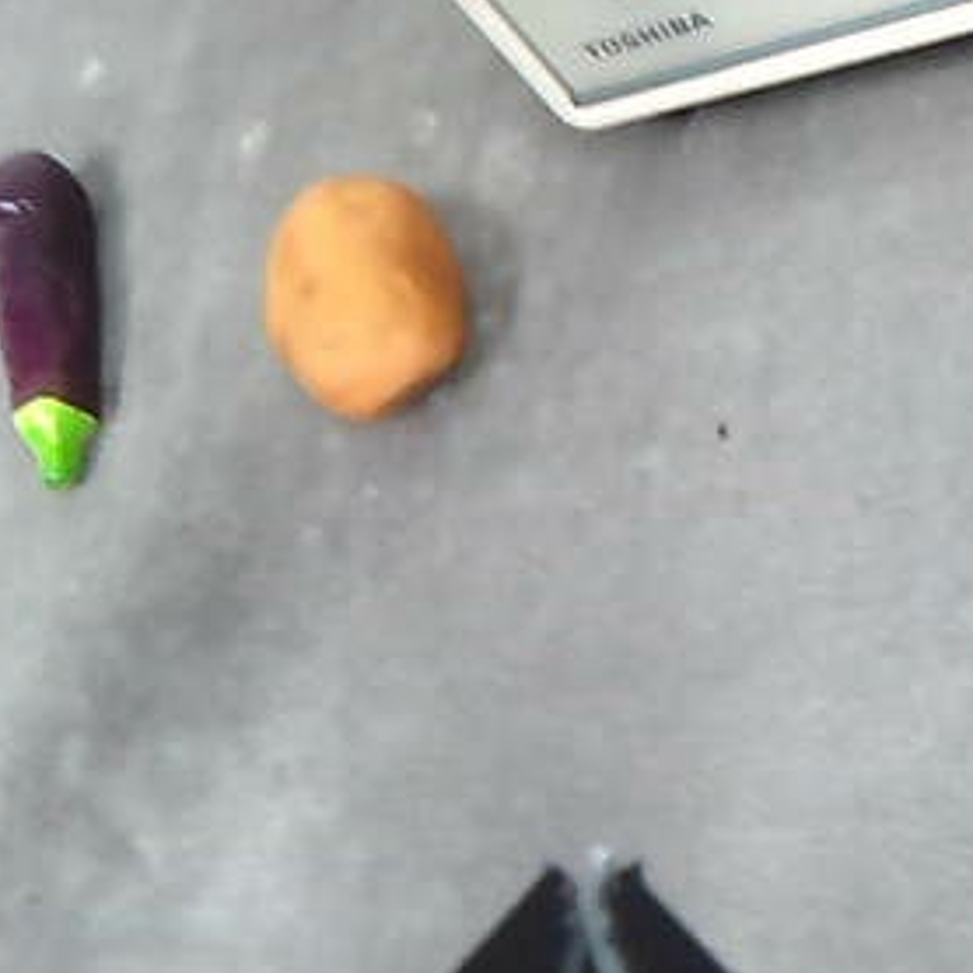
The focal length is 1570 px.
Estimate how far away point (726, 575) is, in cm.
42.6
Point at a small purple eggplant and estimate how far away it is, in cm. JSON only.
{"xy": [33, 215], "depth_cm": 62.9}
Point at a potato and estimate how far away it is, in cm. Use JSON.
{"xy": [358, 285], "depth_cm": 48.1}
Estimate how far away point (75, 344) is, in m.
0.608
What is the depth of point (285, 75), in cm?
63.3
